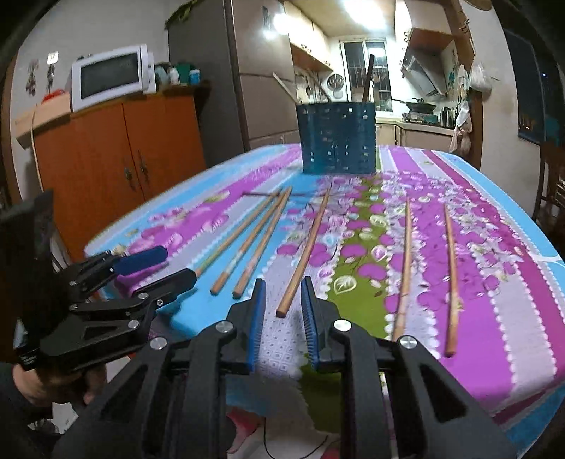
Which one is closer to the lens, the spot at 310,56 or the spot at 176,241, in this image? spot at 176,241
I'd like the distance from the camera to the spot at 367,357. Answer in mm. 61
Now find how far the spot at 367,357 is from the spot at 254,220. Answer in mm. 224
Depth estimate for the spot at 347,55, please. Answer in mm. 2555
